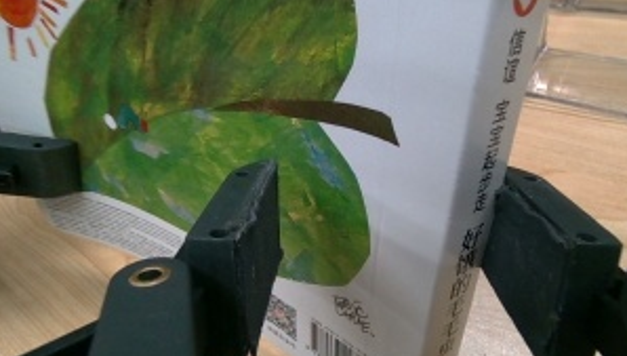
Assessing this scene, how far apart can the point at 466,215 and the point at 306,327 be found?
6.5 centimetres

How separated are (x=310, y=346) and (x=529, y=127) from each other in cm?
15.2

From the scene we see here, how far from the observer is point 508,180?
0.086 meters

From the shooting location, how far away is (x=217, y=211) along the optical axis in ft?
0.255

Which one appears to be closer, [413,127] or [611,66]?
[413,127]

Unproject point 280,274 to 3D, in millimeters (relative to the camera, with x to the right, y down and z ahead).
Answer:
(-8, 26, 123)

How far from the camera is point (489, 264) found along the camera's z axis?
8.9cm

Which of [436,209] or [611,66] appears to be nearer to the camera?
[436,209]

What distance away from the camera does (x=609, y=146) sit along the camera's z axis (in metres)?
0.192

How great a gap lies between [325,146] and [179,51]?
0.044 meters

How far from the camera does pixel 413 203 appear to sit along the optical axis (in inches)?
3.17

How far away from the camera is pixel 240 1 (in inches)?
3.58

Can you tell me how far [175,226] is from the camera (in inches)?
6.33

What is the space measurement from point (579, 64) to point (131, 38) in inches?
8.78

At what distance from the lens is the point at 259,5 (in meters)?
0.088

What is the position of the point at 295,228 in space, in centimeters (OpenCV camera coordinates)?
(-0.4, 1.2, 10.5)

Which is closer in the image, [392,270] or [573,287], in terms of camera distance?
[573,287]

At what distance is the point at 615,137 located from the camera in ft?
0.640

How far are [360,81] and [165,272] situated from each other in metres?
0.045

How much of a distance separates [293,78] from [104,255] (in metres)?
0.176

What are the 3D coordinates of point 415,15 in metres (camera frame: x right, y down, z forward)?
(0.016, -0.025, 0.070)

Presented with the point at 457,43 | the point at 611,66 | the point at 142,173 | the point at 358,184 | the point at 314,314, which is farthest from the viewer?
the point at 611,66

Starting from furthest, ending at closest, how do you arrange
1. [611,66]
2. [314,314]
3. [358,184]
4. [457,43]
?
[611,66], [314,314], [358,184], [457,43]
